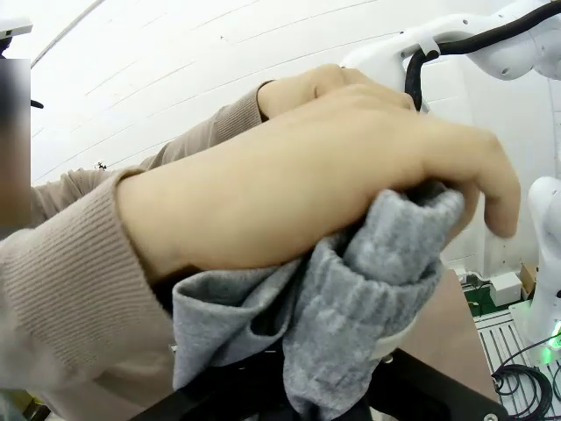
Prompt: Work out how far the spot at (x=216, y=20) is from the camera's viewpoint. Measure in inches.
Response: 59.0 inches.

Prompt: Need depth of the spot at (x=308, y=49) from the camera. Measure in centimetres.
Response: 148.5 centimetres.

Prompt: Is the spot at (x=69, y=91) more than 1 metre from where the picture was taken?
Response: Yes.

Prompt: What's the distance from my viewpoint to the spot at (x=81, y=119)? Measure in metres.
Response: 1.933 metres.

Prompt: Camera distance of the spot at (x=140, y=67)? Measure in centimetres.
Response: 169.3 centimetres.

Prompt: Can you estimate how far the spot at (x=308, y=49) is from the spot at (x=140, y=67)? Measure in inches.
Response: 40.7 inches.

